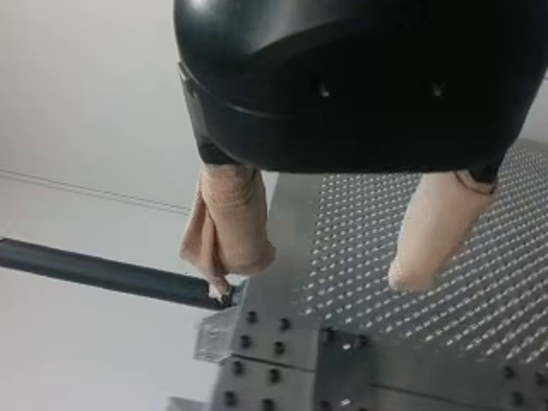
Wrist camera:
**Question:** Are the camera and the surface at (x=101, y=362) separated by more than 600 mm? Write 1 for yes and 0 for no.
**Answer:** 1

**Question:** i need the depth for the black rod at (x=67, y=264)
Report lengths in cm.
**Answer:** 54.1 cm

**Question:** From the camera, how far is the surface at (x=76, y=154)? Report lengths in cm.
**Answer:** 173.1 cm

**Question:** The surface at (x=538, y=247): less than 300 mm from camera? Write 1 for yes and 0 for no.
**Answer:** 0

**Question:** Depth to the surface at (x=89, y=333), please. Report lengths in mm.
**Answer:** 1406 mm

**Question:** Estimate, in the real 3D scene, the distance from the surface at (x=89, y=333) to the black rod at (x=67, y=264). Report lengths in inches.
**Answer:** 37.4 in

